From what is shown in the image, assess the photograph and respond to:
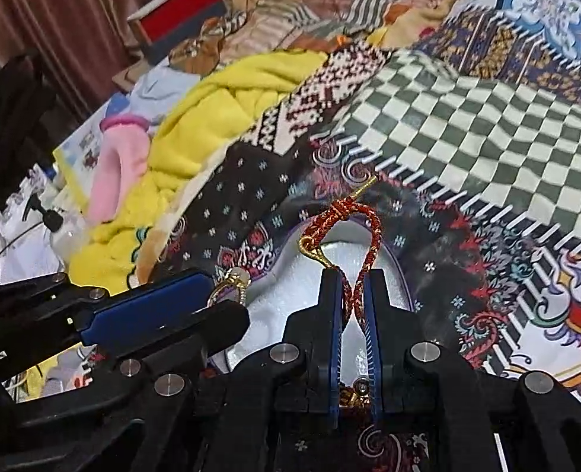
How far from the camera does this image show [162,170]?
1.334 feet

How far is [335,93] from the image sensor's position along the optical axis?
0.953 feet

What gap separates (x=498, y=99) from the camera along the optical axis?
21.3 cm

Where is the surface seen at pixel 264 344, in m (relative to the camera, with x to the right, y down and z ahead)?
(-0.014, 0.052, 0.170)

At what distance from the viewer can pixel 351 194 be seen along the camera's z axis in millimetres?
219

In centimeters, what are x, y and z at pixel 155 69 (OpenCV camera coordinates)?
(-29.7, -33.7, 67.8)

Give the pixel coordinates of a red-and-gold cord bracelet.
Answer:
(342, 231)

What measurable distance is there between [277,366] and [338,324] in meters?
0.022

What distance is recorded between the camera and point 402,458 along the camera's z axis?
0.469 ft

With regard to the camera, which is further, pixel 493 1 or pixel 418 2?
pixel 418 2

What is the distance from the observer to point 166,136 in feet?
1.371

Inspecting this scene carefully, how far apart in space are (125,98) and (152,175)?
0.470 metres

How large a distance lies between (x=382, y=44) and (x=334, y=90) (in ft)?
0.652

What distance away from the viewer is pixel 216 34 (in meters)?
0.686

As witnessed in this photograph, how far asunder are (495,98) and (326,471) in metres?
0.253

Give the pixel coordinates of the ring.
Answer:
[233, 281]

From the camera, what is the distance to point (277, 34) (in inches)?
25.52

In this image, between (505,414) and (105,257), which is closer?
(505,414)

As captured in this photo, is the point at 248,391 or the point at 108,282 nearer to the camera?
the point at 248,391
